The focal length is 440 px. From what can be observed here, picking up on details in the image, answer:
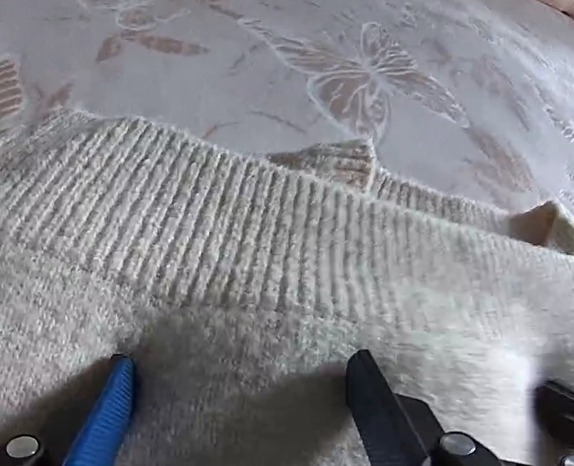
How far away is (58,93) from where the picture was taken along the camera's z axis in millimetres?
180

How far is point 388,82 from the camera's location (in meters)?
0.280

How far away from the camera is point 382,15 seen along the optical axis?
358 millimetres

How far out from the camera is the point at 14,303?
10.4cm

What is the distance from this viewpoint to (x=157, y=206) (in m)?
0.136

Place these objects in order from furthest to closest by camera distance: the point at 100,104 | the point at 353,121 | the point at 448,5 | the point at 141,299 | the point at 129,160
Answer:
1. the point at 448,5
2. the point at 353,121
3. the point at 100,104
4. the point at 129,160
5. the point at 141,299

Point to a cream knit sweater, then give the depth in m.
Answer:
[213,297], 0.123 m

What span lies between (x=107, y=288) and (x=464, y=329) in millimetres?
117

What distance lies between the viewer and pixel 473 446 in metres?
0.069

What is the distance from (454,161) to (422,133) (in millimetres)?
26

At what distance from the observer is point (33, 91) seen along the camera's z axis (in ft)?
0.577

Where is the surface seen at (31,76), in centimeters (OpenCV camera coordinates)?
(-12.5, -8.0, 18.1)

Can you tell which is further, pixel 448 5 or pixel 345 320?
pixel 448 5

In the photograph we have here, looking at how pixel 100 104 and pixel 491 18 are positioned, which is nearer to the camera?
pixel 100 104

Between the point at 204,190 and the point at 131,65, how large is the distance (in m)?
0.109

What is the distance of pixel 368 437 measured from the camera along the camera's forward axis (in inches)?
3.73

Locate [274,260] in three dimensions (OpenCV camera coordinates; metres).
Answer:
(-0.004, 0.008, 0.135)

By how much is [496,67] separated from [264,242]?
37.6cm
